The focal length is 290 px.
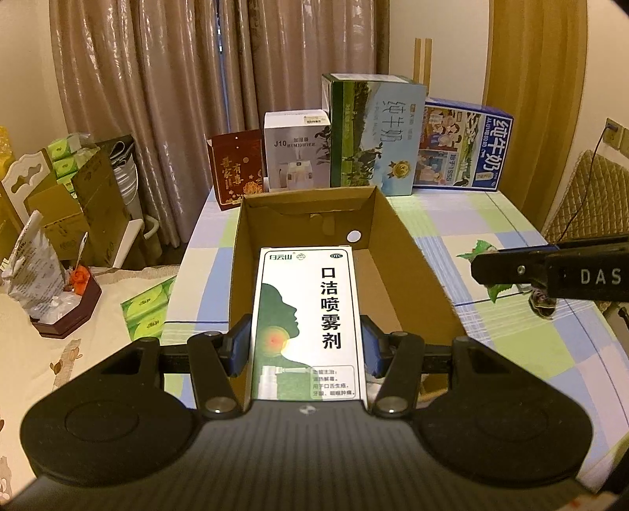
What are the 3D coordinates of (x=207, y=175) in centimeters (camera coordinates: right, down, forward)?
(-56.7, -42.0, 158.0)

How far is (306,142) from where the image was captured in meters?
0.57

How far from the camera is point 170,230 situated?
1.66 meters

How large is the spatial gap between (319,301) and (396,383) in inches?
3.16

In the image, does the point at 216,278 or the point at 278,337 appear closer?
the point at 278,337

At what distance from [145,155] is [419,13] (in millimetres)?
1481

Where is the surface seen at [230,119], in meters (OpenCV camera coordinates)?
(-0.387, -0.655, 1.349)

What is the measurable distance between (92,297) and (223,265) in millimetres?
620

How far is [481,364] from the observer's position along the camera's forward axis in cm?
7.6

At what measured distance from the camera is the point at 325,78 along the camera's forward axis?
20.83 inches

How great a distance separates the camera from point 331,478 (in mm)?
40

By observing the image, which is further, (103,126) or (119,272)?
(103,126)

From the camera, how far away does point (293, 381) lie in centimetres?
12.0

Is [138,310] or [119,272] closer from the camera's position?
[138,310]

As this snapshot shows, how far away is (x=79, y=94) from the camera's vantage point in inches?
44.48

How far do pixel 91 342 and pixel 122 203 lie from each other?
30.31 inches

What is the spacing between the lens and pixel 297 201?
1.468 feet

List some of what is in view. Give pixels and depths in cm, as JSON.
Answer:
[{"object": "white carton", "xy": [297, 151], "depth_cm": 57.9}, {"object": "white-and-green medicine box", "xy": [308, 322], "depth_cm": 13.9}, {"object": "open cardboard box", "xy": [413, 260], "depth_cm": 34.3}]
